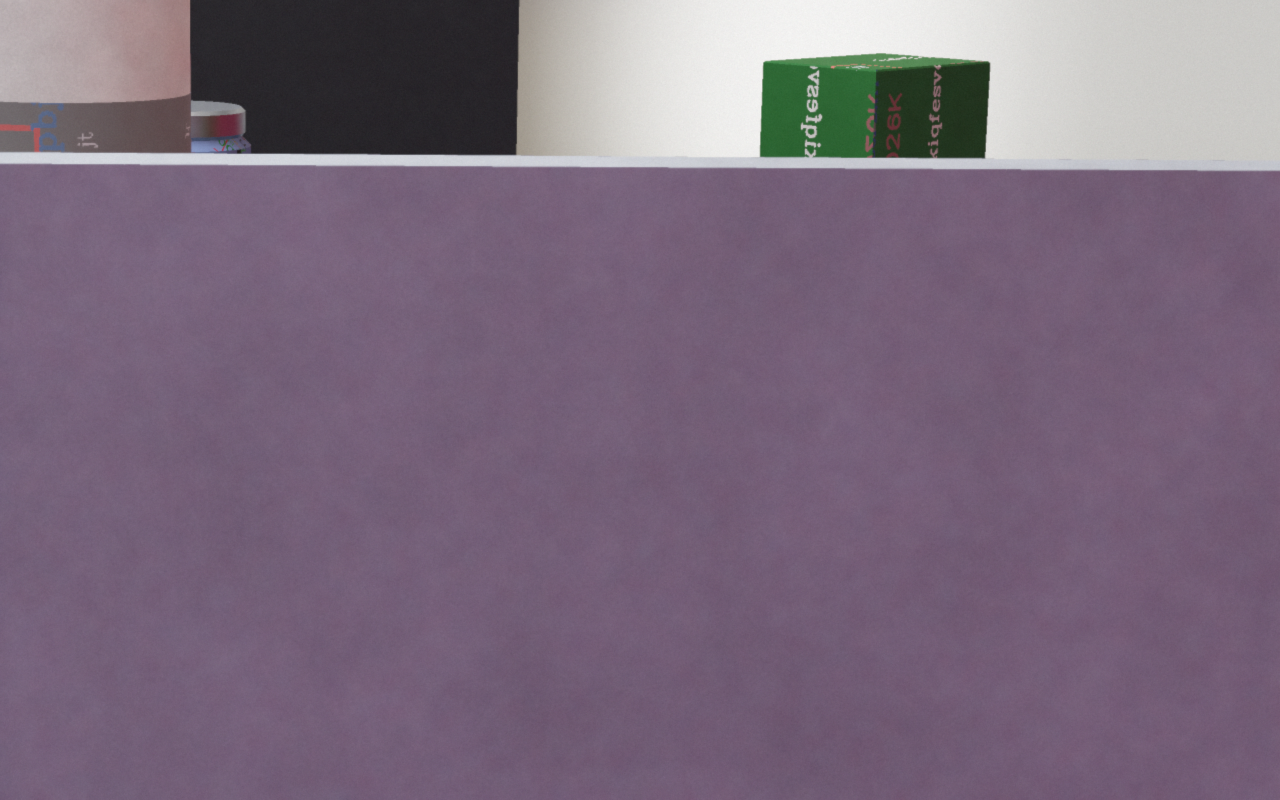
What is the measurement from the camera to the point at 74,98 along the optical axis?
0.78 meters

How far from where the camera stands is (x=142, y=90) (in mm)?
797

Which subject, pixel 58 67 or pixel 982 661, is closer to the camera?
pixel 982 661

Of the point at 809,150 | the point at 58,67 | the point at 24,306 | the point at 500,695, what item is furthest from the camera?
the point at 809,150

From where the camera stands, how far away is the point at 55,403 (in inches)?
20.31

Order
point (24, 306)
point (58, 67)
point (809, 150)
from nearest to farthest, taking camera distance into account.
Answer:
point (24, 306), point (58, 67), point (809, 150)

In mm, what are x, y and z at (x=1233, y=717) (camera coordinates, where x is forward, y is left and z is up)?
(583, -137, -73)

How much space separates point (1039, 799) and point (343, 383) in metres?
0.19

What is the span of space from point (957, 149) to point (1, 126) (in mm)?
469

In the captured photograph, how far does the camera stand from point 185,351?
519mm

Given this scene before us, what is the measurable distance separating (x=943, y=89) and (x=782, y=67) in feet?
0.24

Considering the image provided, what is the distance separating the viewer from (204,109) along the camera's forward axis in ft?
4.26

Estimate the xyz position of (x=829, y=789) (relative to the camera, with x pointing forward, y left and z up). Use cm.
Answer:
(56.7, -4.3, -8.8)

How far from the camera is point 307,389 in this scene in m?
0.53

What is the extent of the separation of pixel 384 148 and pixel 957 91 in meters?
1.48

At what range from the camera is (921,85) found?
1077 millimetres

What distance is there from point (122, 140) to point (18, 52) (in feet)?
0.14

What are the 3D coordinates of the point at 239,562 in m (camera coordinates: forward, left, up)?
(0.530, 0.084, -0.034)

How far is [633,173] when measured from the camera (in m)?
0.53

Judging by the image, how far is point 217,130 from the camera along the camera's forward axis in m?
1.29

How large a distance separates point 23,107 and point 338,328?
0.30 m

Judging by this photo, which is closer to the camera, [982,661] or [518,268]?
[518,268]
